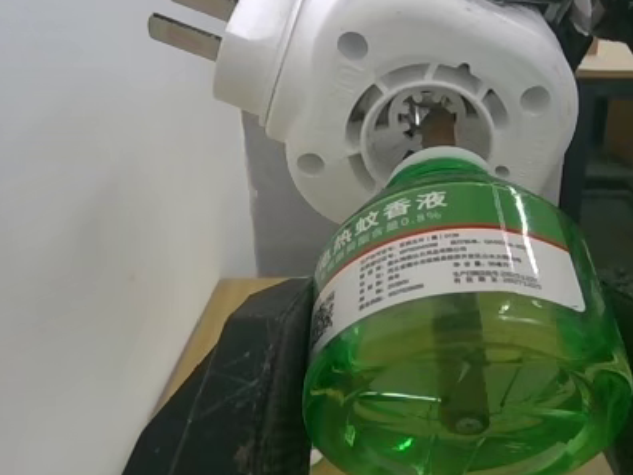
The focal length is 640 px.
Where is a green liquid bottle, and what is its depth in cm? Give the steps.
Location: (469, 373)
Edges: (315, 310), (621, 339)
Size in pixels = sqrt((621 - 315)^2 + (339 - 310)^2) = 307 px
True size: about 3.7 cm
Distance = focal length * true size / size in pixels = 640 * 3.7 / 307 = 7.7 cm
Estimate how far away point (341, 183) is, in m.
0.13
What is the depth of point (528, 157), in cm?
12.8
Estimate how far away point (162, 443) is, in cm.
6.0
